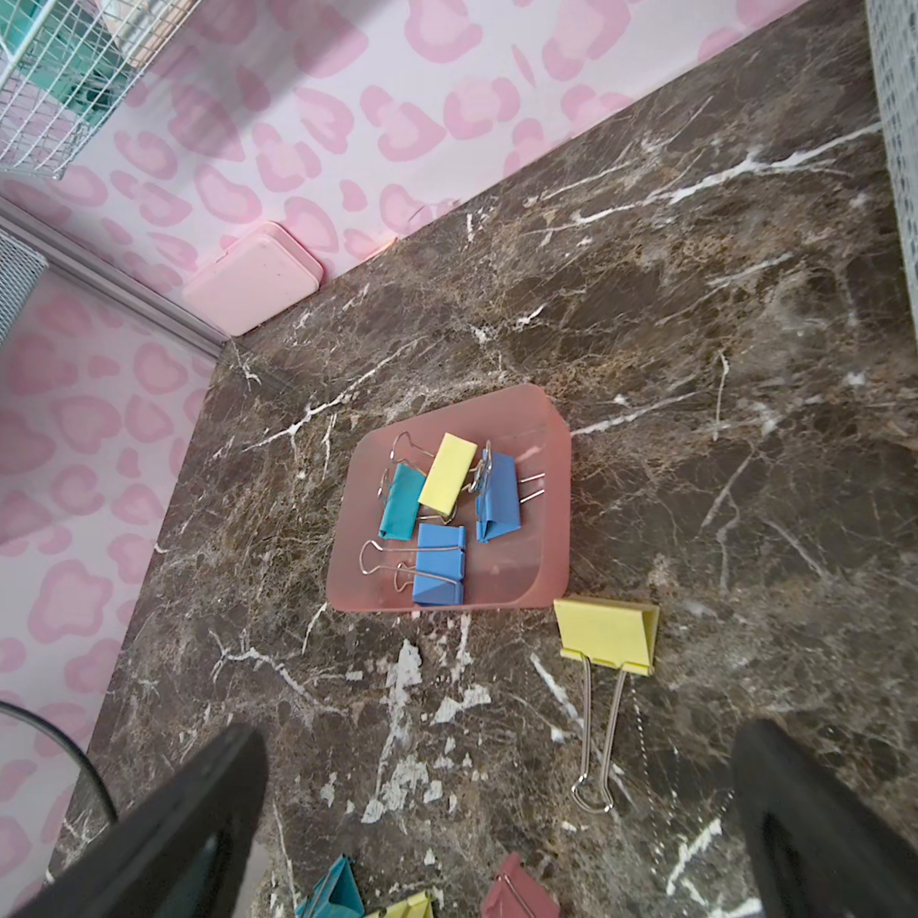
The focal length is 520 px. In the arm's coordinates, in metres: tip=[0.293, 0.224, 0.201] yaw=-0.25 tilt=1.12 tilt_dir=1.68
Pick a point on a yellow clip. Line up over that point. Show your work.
Yellow clip: pixel (454, 458)
Going straight down, the gripper lands at: (746, 777)
Error right in the picture ≈ -0.142 m
Error up in the picture ≈ 0.180 m
Picture right, in the arm's axes = (cos(yaw), sin(yaw)) = (cos(-0.25), sin(-0.25)) = (0.969, -0.247)
Picture up, in the arm's axes = (-sin(yaw), cos(yaw)) = (0.247, 0.969)
Move = error right · picture right + error up · picture up = -0.142 · (0.969, -0.247) + 0.180 · (0.247, 0.969) = (-0.093, 0.209) m
New position = tip + move = (0.293, 0.224) + (-0.093, 0.209) = (0.200, 0.433) m
Length of the move = √((-0.093)² + 0.209²) = 0.229 m
Lined up to begin with (within 0.02 m)? 0.229 ≥ 0.02, so no
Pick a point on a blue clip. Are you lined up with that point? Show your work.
Blue clip: pixel (444, 563)
Going straight down, the gripper lands at: (746, 777)
Error right in the picture ≈ -0.158 m
Error up in the picture ≈ 0.116 m
Picture right, in the arm's axes = (cos(yaw), sin(yaw)) = (cos(-0.25), sin(-0.25)) = (0.969, -0.247)
Picture up, in the arm's axes = (-sin(yaw), cos(yaw)) = (0.247, 0.969)
Move = error right · picture right + error up · picture up = -0.158 · (0.969, -0.247) + 0.116 · (0.247, 0.969) = (-0.124, 0.151) m
New position = tip + move = (0.293, 0.224) + (-0.124, 0.151) = (0.169, 0.375) m
Length of the move = √((-0.124)² + 0.151²) = 0.195 m
Lined up (within 0.02 m)? 0.195 ≥ 0.02, so no
